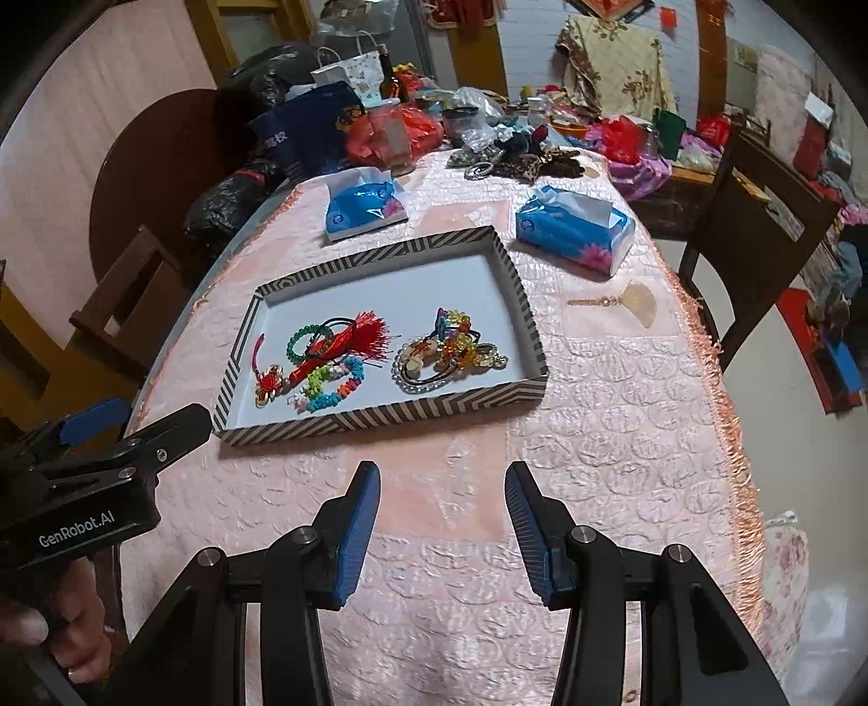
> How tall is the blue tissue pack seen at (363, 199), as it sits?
0.081 m
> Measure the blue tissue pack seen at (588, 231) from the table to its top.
0.071 m
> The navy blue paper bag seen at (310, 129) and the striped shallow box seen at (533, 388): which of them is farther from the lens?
The navy blue paper bag
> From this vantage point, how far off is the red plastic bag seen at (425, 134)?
0.597 m
